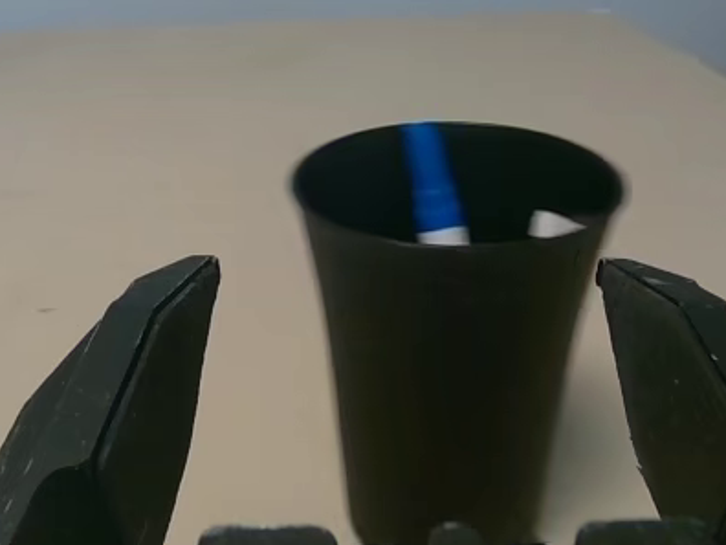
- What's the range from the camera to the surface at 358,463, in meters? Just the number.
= 0.210
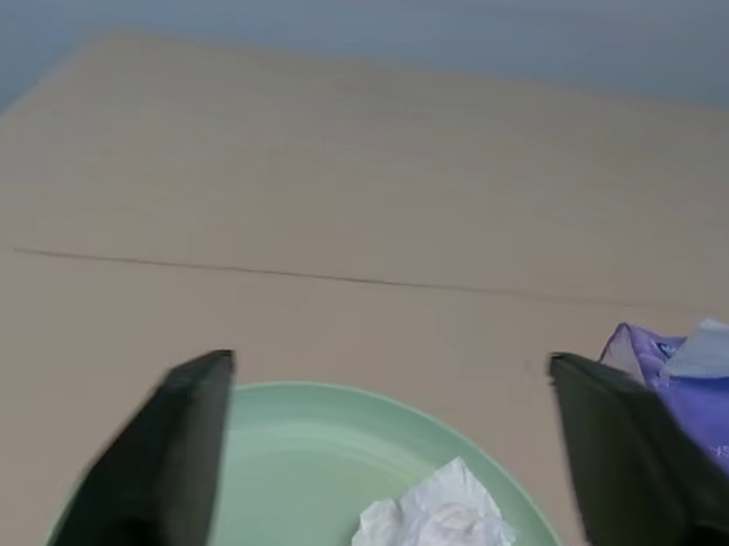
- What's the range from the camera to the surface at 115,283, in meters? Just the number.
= 0.378
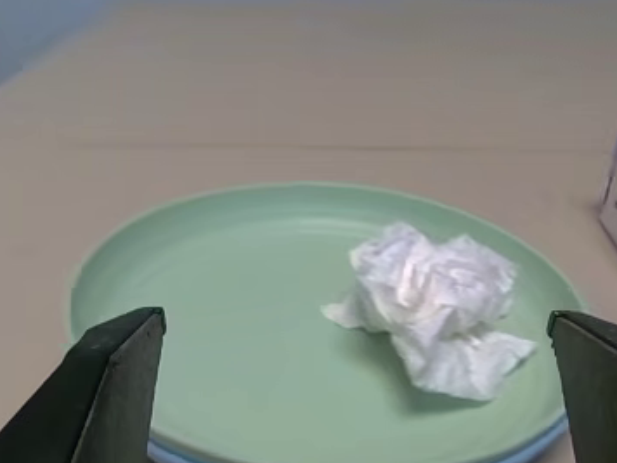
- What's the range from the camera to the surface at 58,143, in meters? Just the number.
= 0.491
